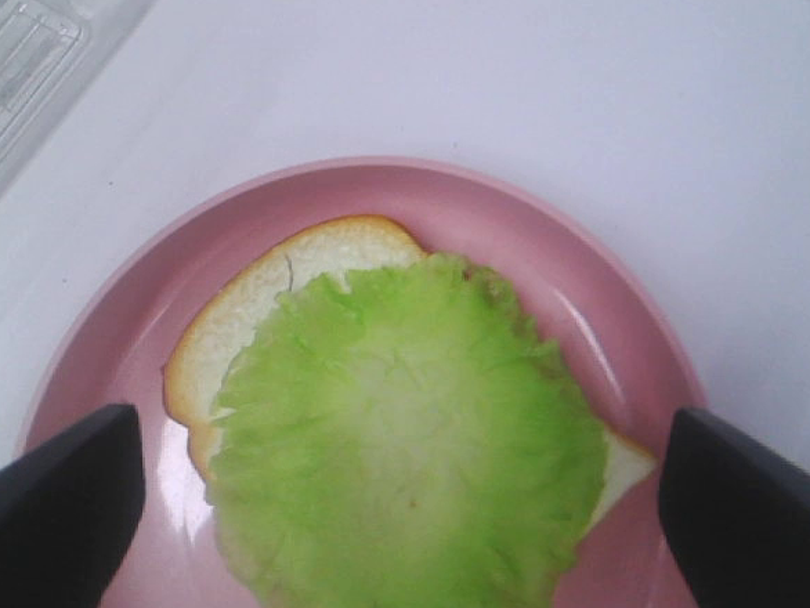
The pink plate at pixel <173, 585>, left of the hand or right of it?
left
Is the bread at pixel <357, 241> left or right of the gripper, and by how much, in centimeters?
1.3 cm to the left
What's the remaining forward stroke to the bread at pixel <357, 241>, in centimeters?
11.4 cm
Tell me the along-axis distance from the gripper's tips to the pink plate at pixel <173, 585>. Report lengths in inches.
2.7 in
